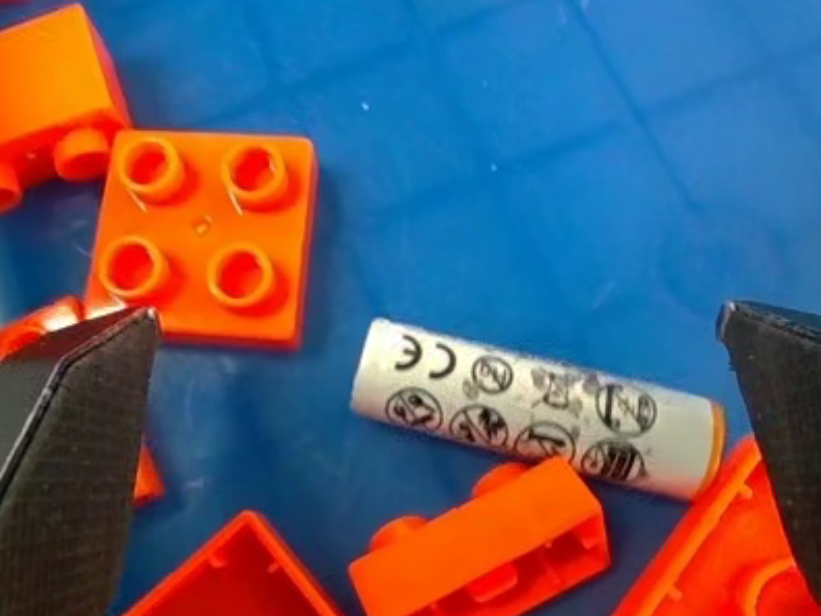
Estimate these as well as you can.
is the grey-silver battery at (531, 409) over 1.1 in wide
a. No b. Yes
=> a. No
